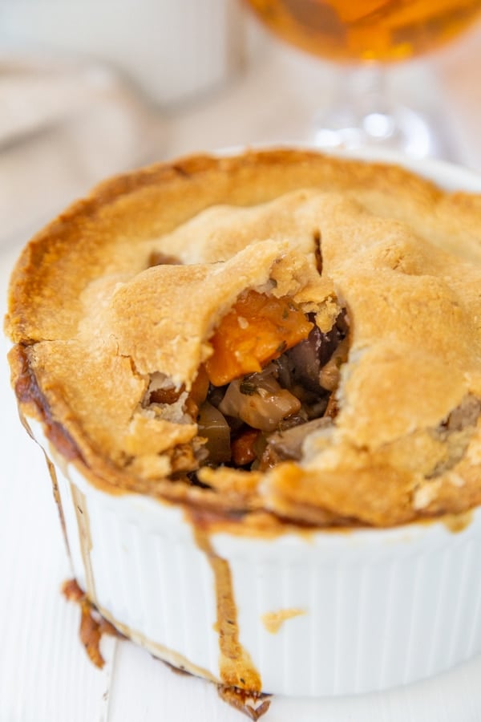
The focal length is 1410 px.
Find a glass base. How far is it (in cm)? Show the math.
Pixel: (377, 118)
Endpoints: (331, 102), (454, 153)
Apparent span = √((454 - 331)² + (153 - 102)²) = 133 px
True span ≈ 4.8 cm
Depth = focal length · true span / apparent span = 1410 · 4.8 / 133 = 50.9 cm
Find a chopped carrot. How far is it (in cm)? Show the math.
Pixel: (254, 335)
Endpoints: (207, 371), (296, 304)
Apparent span = √((296 - 207)² + (371 - 304)²) = 111 px
True span ≈ 2.4 cm
Depth = focal length · true span / apparent span = 1410 · 2.4 / 111 = 30.5 cm
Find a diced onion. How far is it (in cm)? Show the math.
Pixel: (259, 403)
Endpoints: (223, 399), (300, 407)
Apparent span = √((300 - 223)² + (407 - 399)²) = 77 px
True span ≈ 1.7 cm
Depth = focal length · true span / apparent span = 1410 · 1.7 / 77 = 31.1 cm
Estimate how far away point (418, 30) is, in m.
0.449
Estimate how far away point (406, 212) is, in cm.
36.5
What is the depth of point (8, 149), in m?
0.466
